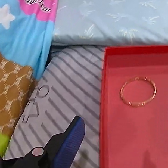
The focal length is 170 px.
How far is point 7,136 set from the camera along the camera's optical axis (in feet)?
0.882

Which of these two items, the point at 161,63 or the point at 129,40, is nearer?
the point at 161,63

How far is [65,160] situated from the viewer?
0.285ft

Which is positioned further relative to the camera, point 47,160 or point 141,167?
point 141,167

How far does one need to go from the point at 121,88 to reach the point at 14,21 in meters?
0.288

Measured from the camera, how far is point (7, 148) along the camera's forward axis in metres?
0.248

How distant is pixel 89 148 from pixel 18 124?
0.136 metres

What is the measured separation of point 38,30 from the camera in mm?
378

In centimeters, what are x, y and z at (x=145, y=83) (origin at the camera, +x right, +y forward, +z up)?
(10.4, 27.1, 0.0)

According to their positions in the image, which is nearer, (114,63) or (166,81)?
(166,81)

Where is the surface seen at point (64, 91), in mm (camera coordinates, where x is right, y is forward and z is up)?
(-35, 300, -12)

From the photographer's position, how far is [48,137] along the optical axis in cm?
24.5

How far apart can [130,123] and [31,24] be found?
1.045 ft

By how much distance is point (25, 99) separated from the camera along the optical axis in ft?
1.024

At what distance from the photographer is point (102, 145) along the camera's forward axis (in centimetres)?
17.6

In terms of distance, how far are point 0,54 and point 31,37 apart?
0.085 metres

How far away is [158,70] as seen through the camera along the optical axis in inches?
11.13
